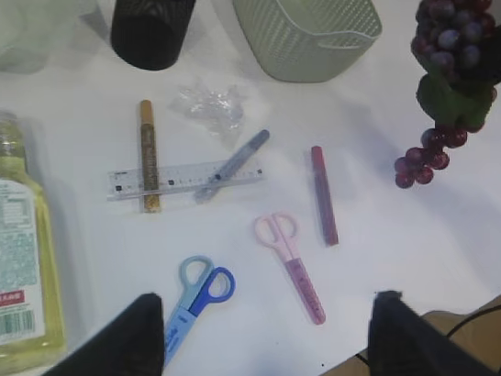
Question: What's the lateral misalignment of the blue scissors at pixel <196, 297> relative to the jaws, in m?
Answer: For the blue scissors at pixel <196, 297>: 0.059 m to the left.

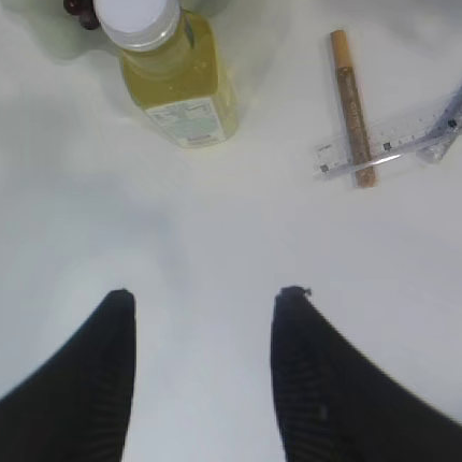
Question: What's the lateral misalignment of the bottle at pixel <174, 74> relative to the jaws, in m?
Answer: For the bottle at pixel <174, 74>: 0.014 m to the left.

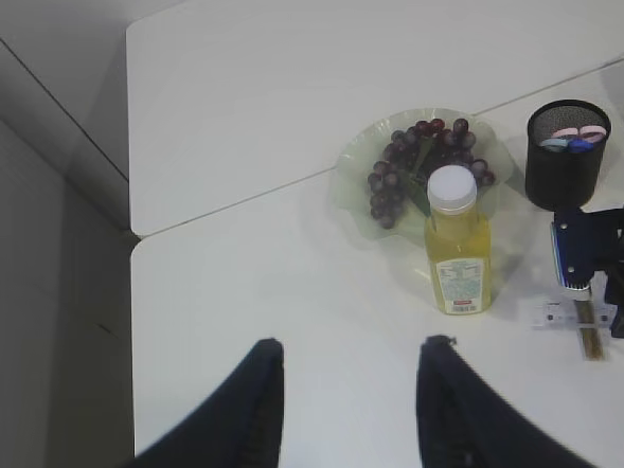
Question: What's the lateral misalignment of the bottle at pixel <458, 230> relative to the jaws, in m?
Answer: For the bottle at pixel <458, 230>: 0.100 m to the right.

